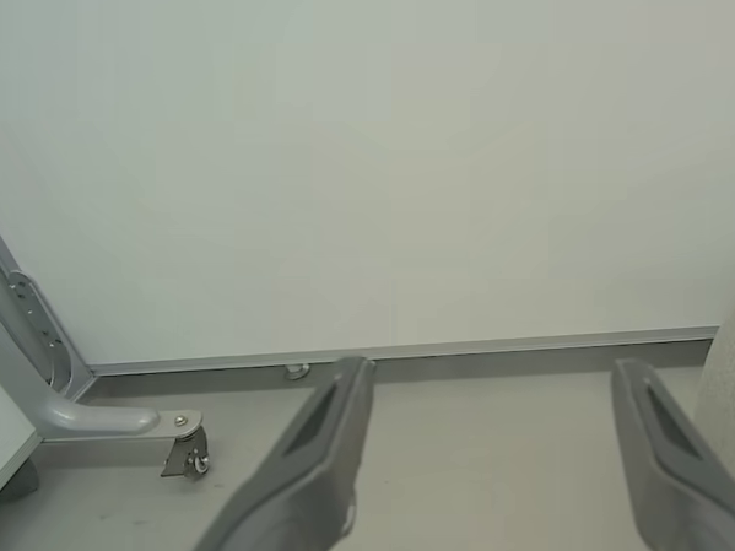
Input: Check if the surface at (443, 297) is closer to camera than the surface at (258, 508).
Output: no
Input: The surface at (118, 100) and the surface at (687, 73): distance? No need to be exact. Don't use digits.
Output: sixty centimetres
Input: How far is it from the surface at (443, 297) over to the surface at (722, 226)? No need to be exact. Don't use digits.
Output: thirty-four centimetres
